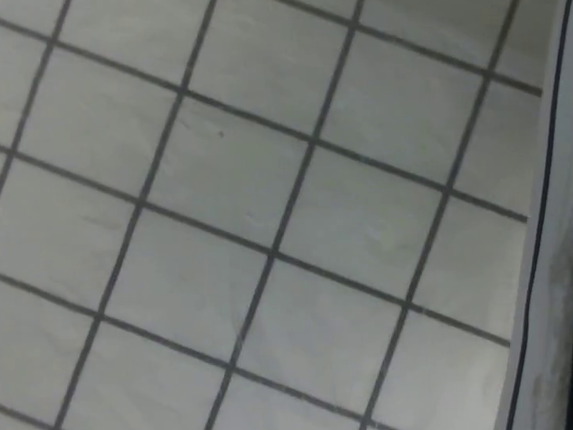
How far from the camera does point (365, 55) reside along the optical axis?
25.2cm

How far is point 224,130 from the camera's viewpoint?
0.26m

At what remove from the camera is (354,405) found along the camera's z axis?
0.785 ft

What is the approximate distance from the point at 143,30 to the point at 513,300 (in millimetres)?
161

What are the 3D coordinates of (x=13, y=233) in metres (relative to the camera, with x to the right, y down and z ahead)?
(-0.096, 0.007, 0.265)

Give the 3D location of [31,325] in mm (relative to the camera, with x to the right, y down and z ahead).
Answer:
(-89, 39, 260)

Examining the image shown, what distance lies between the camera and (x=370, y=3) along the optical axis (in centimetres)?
25.4

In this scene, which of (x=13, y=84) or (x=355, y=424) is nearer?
(x=355, y=424)

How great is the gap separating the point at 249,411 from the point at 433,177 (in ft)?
0.34

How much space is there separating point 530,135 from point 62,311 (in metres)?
0.17

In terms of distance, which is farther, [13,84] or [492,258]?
[13,84]

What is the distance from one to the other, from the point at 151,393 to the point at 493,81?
160 millimetres

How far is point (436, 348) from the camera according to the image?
0.778 ft

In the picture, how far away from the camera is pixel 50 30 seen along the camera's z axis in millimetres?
271

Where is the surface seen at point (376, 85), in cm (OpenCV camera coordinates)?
(3.1, -4.5, 25.1)

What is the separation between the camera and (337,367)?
0.793 feet

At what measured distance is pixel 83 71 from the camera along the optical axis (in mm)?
267

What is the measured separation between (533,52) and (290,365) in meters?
0.14

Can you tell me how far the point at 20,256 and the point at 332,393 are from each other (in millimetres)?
120

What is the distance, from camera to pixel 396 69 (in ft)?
0.82
